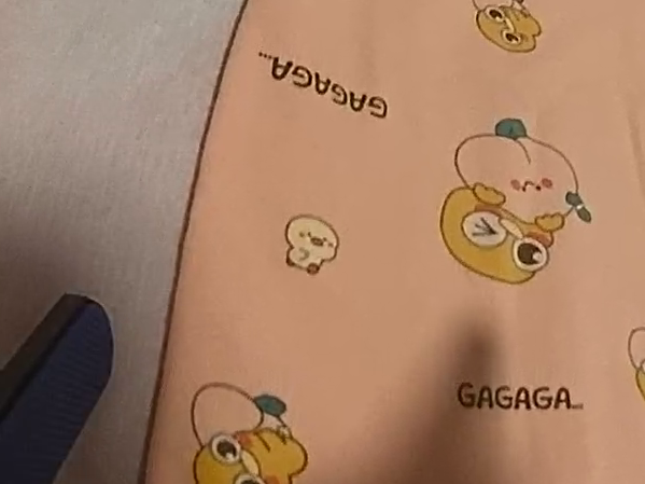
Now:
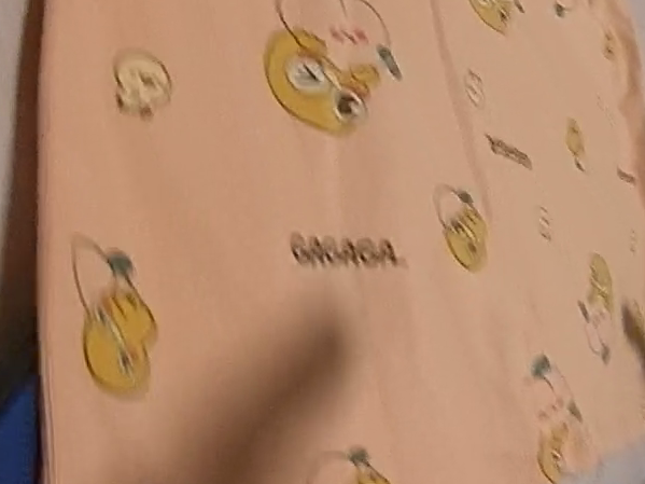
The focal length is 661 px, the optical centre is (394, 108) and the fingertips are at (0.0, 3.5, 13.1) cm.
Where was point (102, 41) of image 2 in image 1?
[268, 207]
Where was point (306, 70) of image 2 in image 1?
[484, 224]
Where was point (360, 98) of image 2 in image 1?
[544, 247]
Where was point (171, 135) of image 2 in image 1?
[338, 291]
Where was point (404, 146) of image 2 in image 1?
[593, 290]
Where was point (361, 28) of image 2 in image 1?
[547, 175]
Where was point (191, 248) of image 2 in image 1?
[354, 395]
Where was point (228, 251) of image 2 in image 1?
[385, 398]
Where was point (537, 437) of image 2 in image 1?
out of view
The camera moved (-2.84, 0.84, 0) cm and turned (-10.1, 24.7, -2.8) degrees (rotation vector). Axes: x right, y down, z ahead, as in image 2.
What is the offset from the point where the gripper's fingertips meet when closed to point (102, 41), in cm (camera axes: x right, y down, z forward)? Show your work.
In image 1: (268, 207)
Lens distortion: too large to triangulate
Depth ≈ 11.8 cm
Right of the camera ≈ -5.6 cm
Down from the camera ≈ -1.3 cm
From the fingertips = (right, down, depth) - fingertips = (-5.6, -1.3, 11.8) - (0.0, 3.5, 13.1) = (-5.6, -4.8, -1.3) cm
Between the fingers? no
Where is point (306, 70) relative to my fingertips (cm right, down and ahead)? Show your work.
In image 1: (484, 224)
Lens distortion: small
With the camera's turn undone = (484, 224) rotated by (10.1, -24.7, 2.8) degrees = (190, 104)
Shift in x = 190 - 306 = -116 px
Pixels from centre = 190 - 394 = -204 px
Depth = (focal length · move right - pixels from centre · move ahead) / shift = (661 · (-2.84) - (-204) · 0) / (-116) = (-1877.24 - 0) / (-116) = -1877.24 / (-116) = 16.2 cm
Right of the camera = (x - centre x) · depth / focal length = (306 - 394) · 16.2 / 661 = -2.2 cm
Down from the camera = (y - centre y) · depth / focal length = (70 - 108) · 16.2 / 661 = -0.9 cm
From the fingertips = (right, down, depth) - fingertips = (-2.2, -0.9, 16.2) - (0.0, 3.5, 13.1) = (-2.2, -4.4, 3.1) cm
Between the fingers? no
